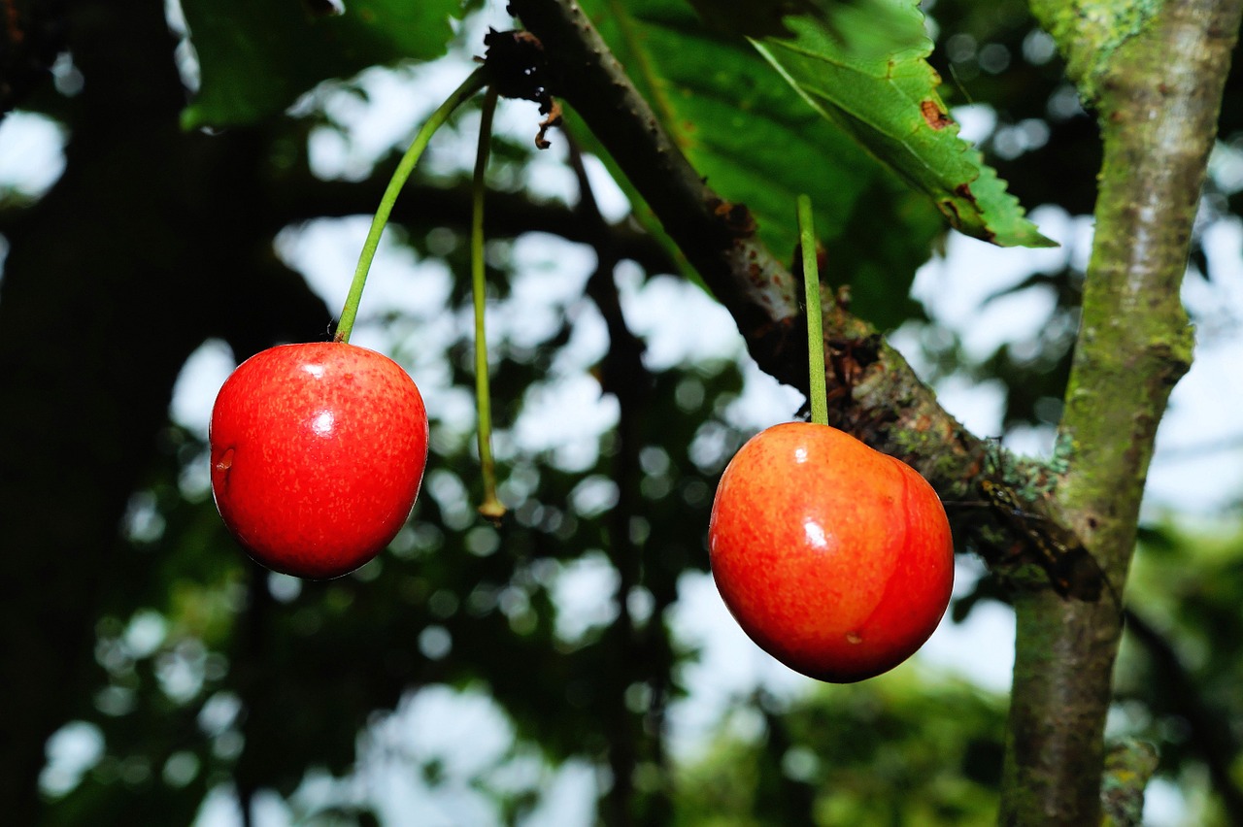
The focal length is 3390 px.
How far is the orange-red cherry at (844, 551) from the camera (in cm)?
32.6
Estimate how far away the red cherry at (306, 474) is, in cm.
32.9
